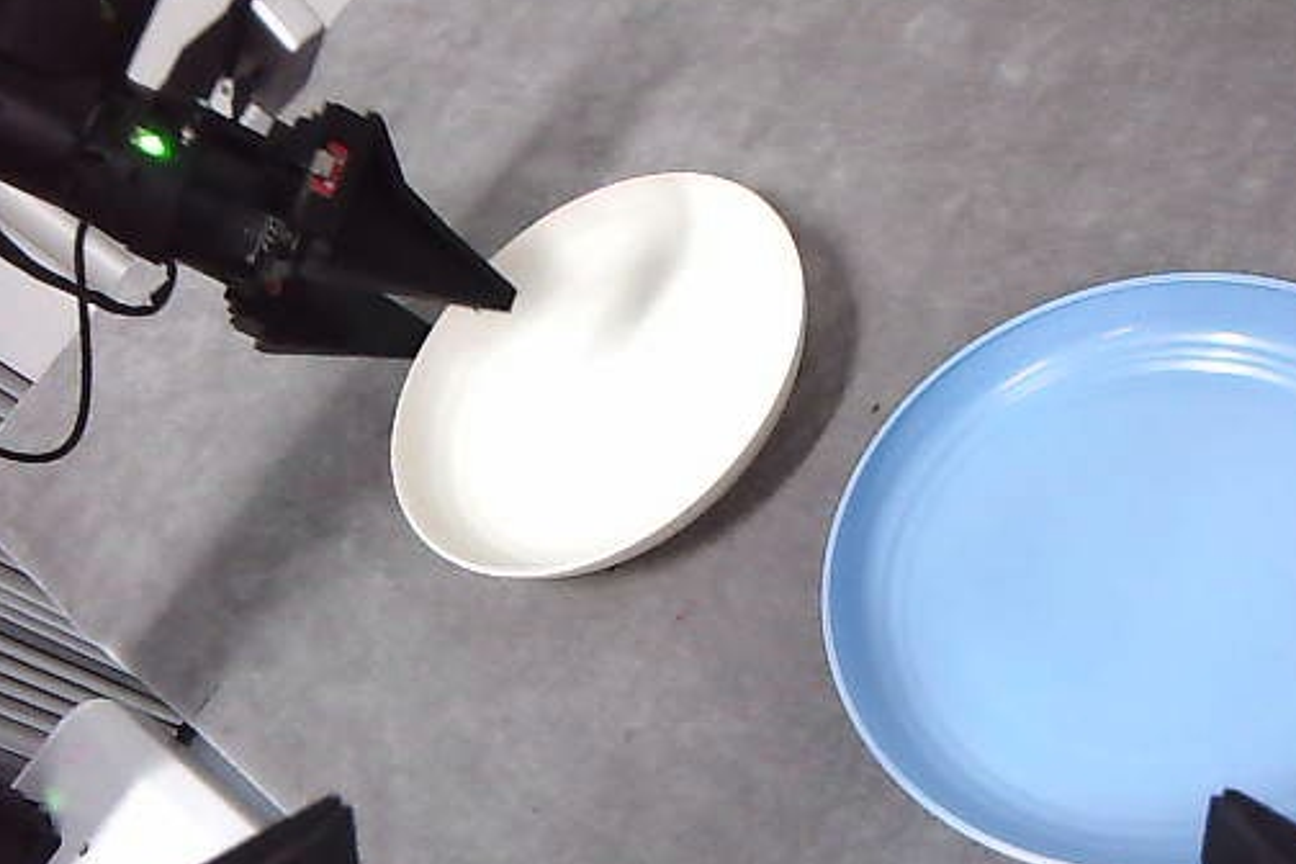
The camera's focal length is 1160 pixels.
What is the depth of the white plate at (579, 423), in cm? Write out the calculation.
Actual span ≈ 19.5 cm
Opposite edges: (433, 549), (773, 209)
Apparent span = √((773 − 433)² + (549 − 209)²) = 481 px
Depth = focal length × actual span / apparent span = 1160 × 19.5 / 481 = 47.0 cm
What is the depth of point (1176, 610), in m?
0.35
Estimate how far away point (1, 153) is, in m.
0.38
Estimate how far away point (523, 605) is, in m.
0.47
